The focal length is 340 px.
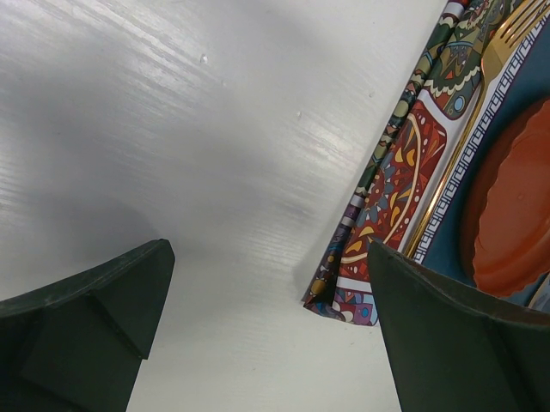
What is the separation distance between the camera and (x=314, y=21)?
0.150 m

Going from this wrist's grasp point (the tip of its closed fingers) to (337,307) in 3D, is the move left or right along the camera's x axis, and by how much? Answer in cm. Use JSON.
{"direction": "right", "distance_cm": 3.9}

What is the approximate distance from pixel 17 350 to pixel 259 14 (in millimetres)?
138

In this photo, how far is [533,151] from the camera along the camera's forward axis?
0.261 metres

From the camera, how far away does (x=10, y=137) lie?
4.55 inches

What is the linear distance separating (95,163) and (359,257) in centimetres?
14.6

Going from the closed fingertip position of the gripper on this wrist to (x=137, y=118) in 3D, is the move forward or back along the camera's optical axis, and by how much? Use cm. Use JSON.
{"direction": "back", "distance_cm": 1.8}

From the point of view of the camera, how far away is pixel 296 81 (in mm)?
156

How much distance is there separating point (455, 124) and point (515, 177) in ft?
0.307

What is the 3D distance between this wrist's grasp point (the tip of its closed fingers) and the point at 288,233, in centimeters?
3.7

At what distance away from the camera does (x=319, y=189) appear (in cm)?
18.4

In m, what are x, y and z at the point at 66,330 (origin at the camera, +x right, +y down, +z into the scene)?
(-0.050, 0.029, 0.078)

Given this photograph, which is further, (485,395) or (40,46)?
(40,46)

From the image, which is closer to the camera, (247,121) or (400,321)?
(400,321)

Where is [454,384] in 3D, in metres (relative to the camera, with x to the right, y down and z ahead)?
(0.040, 0.040, 0.076)

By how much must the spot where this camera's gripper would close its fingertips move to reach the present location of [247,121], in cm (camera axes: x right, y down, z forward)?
(-1.0, -5.6, 0.2)

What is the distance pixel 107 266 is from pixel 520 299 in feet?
1.309

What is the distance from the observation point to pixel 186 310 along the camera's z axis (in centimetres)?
17.2

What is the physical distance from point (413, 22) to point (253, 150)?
109 mm

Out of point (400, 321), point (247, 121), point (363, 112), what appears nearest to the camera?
point (400, 321)

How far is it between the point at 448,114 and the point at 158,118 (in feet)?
0.554

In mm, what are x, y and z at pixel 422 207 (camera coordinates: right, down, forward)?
(96, -1, 223)

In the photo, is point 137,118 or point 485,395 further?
point 137,118

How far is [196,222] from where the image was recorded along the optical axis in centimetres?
15.8

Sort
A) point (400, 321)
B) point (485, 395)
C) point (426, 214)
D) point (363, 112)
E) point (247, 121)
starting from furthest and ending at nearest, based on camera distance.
point (426, 214)
point (363, 112)
point (247, 121)
point (400, 321)
point (485, 395)

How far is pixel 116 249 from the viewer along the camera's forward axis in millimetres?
145

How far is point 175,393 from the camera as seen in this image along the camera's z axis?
18.9 centimetres
